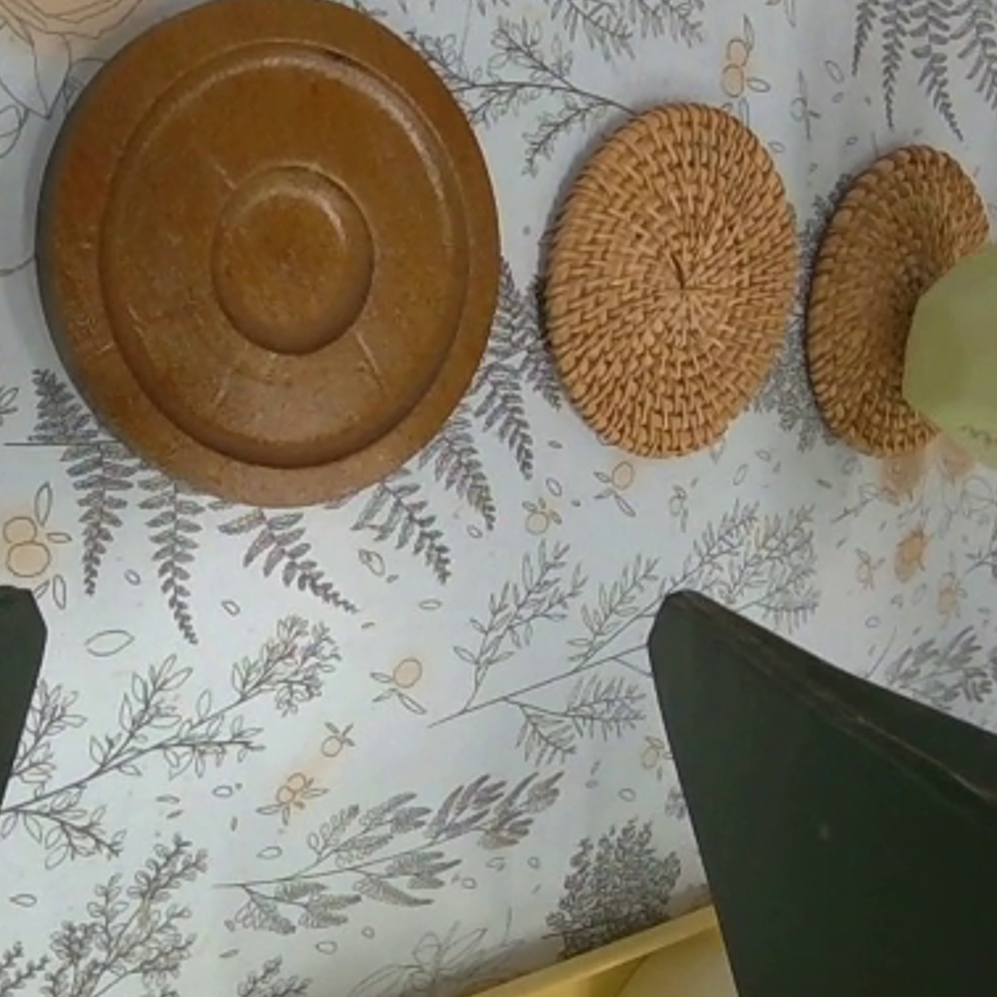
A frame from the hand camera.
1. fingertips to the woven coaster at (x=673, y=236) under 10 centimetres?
no
